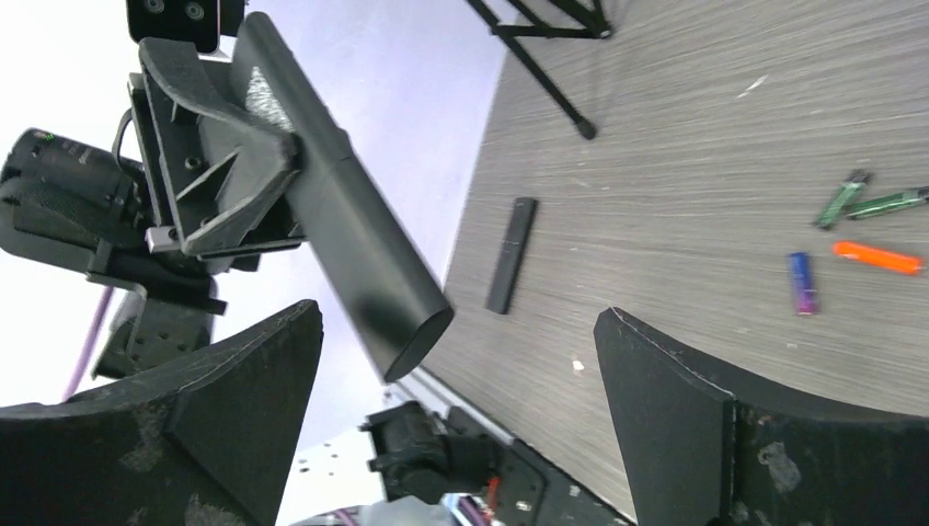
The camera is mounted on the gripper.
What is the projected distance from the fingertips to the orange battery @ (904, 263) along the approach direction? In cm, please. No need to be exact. Depth-wise, along the approach, the orange battery @ (904, 263) lies in front of the fingers by 9 centimetres.
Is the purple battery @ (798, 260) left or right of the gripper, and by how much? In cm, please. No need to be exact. Taken left-right from the claw, the purple battery @ (798, 260) is located 23 centimetres to the right.
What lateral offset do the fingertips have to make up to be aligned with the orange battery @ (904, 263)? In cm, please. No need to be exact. The lateral shift required before the jaws line up with the orange battery @ (904, 263) is 26 centimetres to the right.
